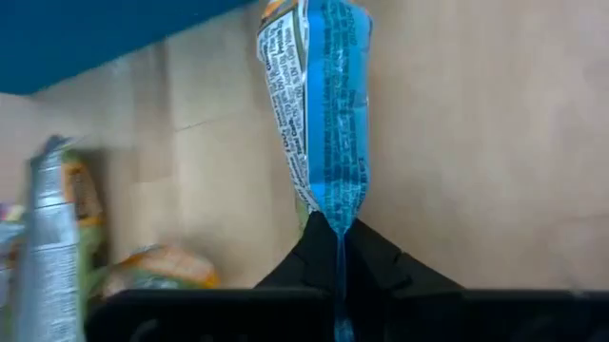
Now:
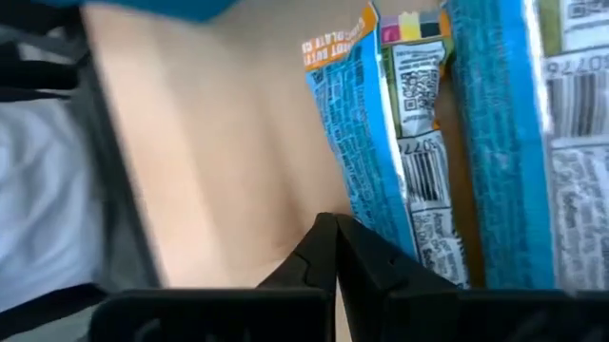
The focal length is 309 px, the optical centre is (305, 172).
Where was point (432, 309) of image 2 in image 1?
on the gripper
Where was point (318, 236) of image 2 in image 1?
on the gripper
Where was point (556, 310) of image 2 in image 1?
on the gripper
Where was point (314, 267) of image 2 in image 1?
on the gripper
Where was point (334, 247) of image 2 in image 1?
on the gripper
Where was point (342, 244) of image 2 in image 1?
on the gripper
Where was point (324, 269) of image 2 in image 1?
on the gripper
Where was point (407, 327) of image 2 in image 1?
on the gripper
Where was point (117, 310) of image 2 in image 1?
on the gripper
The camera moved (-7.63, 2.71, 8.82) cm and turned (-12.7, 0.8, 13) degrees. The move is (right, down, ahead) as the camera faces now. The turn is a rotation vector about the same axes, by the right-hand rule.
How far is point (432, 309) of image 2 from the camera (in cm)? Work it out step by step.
Same point in image 1: it moves with the camera, so can't triangulate
Estimated depth ≈ 4.2 cm
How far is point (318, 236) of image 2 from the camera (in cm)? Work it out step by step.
Same point in image 1: it moves with the camera, so can't triangulate
Estimated depth ≈ 8.4 cm
